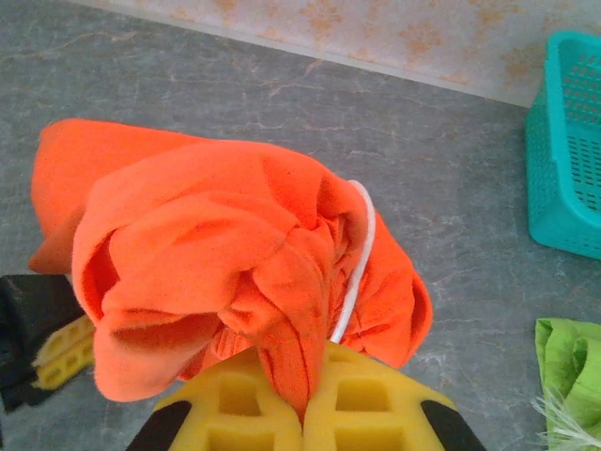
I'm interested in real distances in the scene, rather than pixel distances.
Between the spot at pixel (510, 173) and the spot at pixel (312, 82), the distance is 283 millimeters.
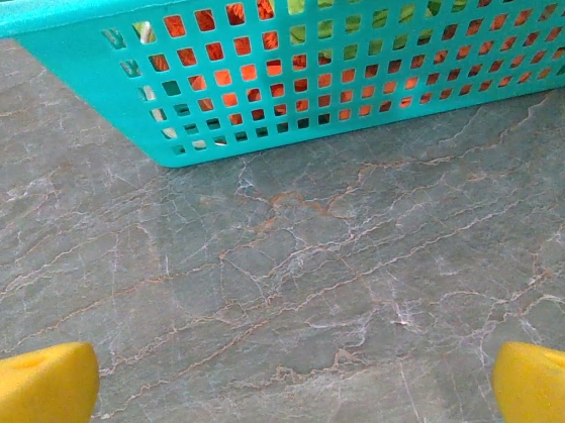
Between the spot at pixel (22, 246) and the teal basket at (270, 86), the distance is 147 millimeters.
